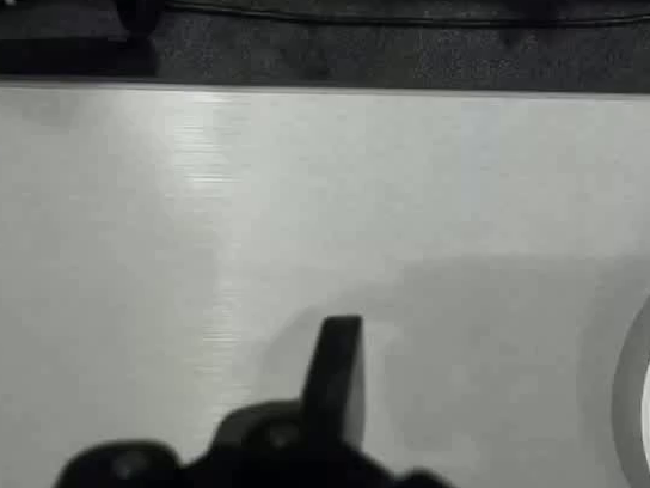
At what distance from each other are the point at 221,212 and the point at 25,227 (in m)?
0.10

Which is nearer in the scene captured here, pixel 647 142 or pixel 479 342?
pixel 647 142

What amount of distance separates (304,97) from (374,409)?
0.17m

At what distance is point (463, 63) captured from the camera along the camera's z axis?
1152 mm

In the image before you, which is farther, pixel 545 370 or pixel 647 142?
pixel 545 370

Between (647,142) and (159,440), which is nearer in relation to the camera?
(647,142)

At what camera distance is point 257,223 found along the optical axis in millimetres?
448

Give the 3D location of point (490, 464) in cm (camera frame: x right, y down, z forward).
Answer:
(9.1, 12.1, 47.3)

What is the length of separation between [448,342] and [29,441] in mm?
233

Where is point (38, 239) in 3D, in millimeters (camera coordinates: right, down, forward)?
(-142, -2, 462)

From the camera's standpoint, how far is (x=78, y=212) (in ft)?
1.50

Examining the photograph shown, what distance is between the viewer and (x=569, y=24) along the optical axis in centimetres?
112.3

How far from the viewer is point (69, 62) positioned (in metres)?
1.08

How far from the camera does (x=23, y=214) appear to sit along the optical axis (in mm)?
459

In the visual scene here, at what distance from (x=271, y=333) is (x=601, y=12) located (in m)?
0.83

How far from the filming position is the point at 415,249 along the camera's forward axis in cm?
44.3

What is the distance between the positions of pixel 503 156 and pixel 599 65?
0.78 m

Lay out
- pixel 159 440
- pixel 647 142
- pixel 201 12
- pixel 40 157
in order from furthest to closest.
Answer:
pixel 201 12, pixel 159 440, pixel 40 157, pixel 647 142

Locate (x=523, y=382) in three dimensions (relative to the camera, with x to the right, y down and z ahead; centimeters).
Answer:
(10.6, 7.3, 45.7)

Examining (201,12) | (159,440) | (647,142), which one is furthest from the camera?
(201,12)

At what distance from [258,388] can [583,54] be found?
82.6cm

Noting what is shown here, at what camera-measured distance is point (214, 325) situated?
466mm

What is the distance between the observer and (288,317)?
461 mm
